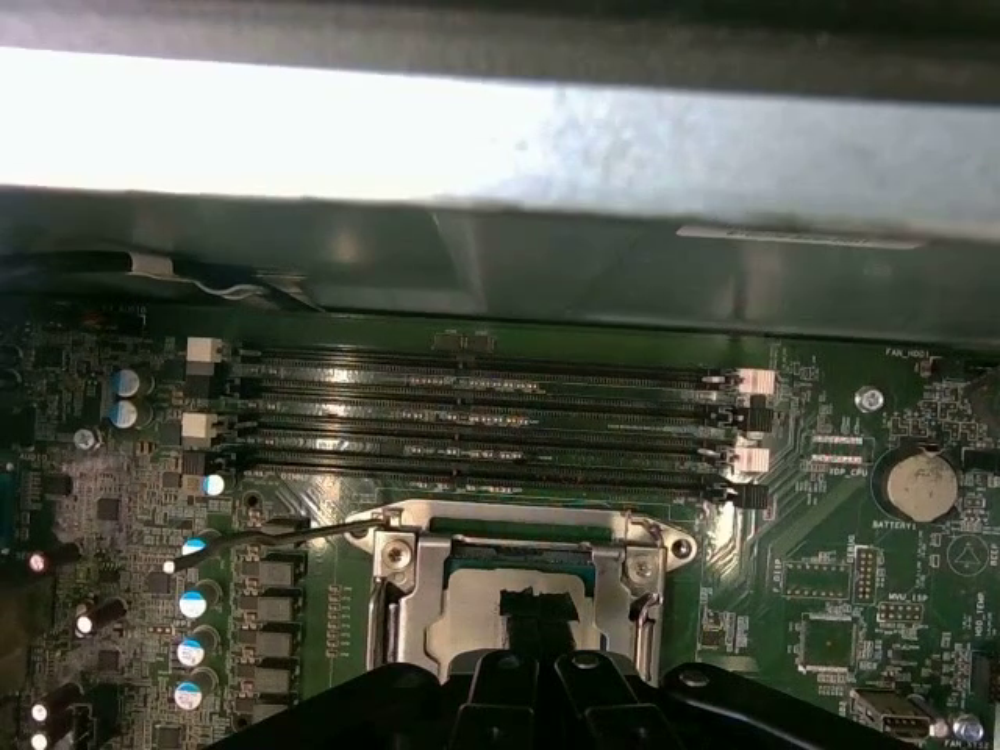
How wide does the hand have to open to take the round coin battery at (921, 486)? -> My estimate is 2.3 centimetres.
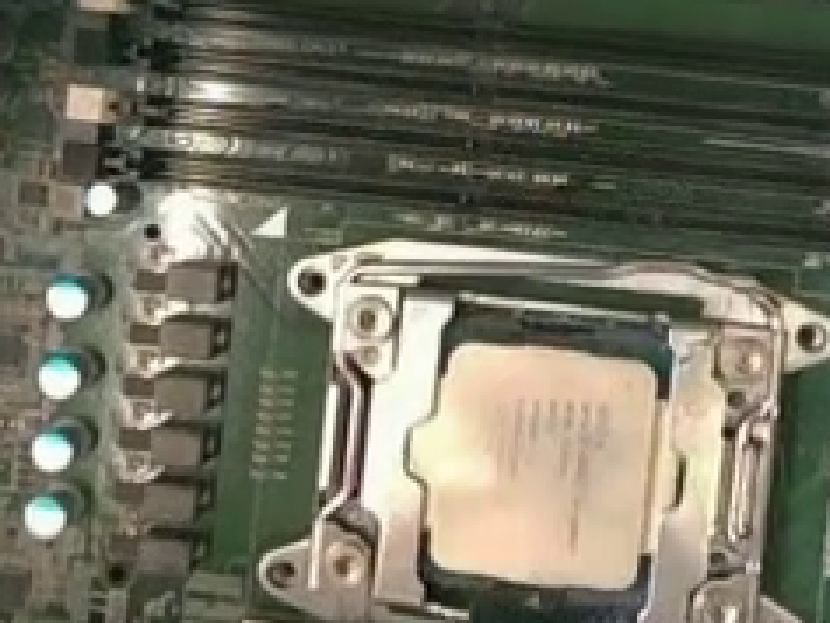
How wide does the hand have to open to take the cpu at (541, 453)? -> My estimate is 4.6 centimetres.
